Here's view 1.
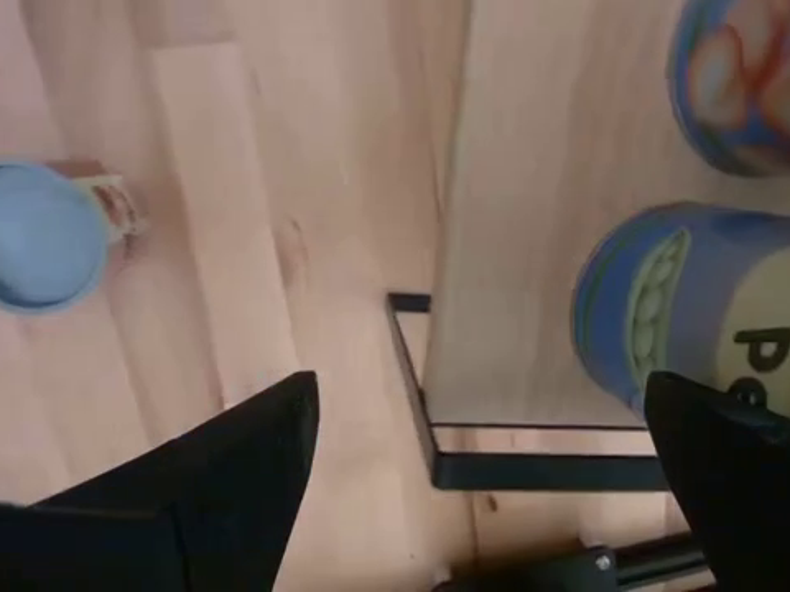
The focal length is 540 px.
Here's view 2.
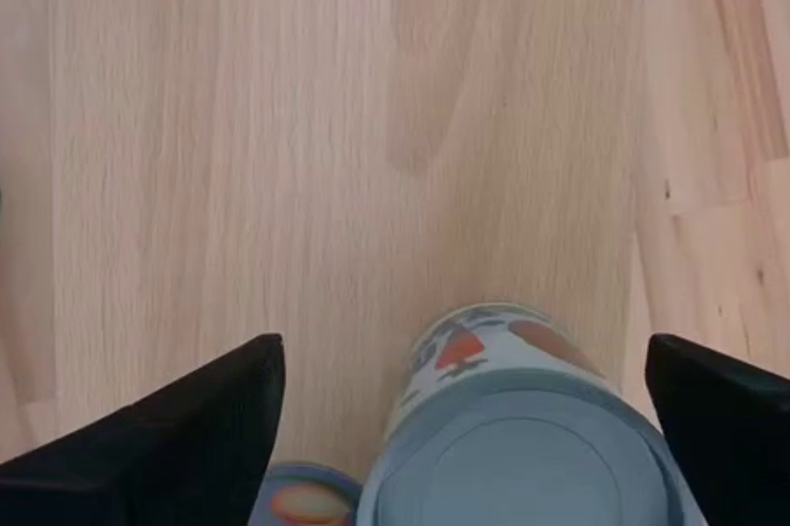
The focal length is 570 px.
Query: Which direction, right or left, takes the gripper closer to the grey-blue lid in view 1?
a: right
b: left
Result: b
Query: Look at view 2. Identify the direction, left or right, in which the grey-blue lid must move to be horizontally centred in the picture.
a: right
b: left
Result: b
